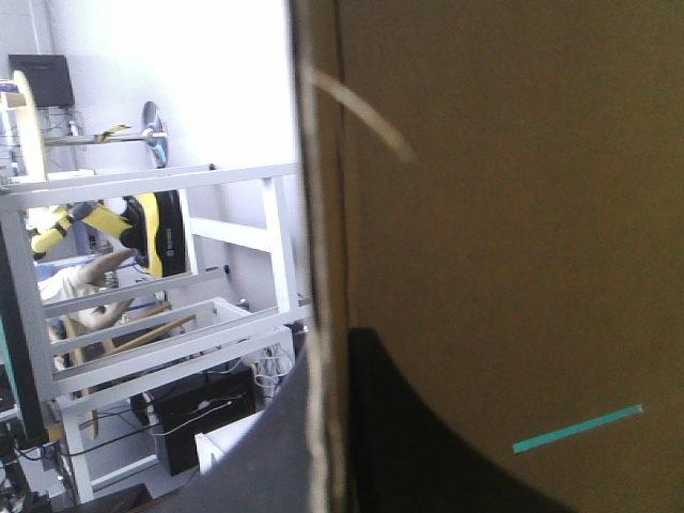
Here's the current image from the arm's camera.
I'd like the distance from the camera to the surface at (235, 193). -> 10 feet
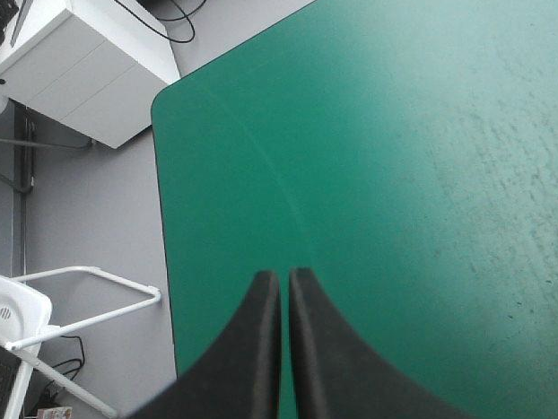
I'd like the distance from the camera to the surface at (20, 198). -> 7 feet
